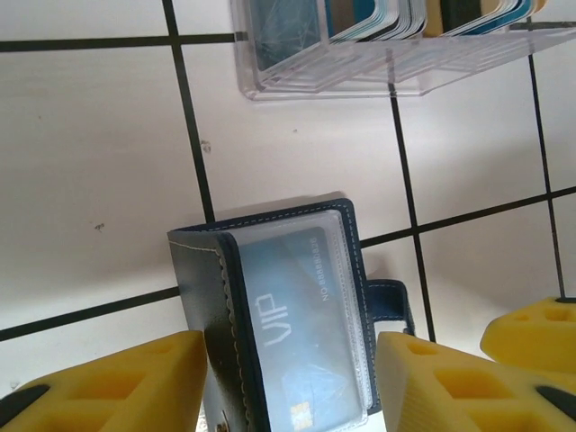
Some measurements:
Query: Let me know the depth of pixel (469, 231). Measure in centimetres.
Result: 19.3 cm.
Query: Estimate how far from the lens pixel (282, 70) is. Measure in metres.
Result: 0.136 m.
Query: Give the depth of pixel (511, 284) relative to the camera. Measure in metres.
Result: 0.204 m.
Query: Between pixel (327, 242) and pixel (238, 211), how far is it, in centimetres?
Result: 4.0 cm.
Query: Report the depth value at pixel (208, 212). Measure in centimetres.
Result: 14.8 cm.
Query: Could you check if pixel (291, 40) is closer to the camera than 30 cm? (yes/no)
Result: Yes.
